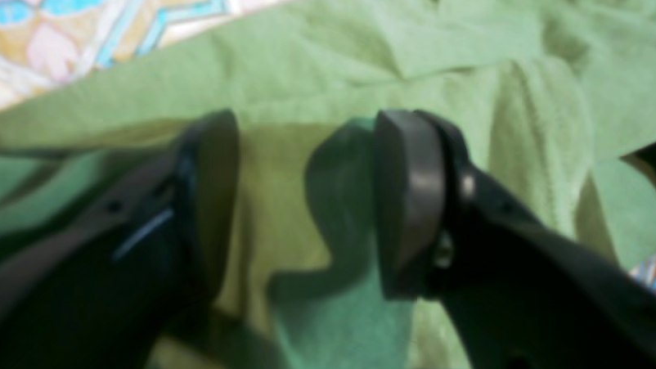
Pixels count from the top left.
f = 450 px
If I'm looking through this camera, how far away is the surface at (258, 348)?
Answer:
4.4 inches.
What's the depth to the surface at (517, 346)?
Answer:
2.9 inches.
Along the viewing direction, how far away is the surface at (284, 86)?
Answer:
4.6 inches.
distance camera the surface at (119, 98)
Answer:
4.1 inches.
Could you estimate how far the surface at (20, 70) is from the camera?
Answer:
3.9 inches.
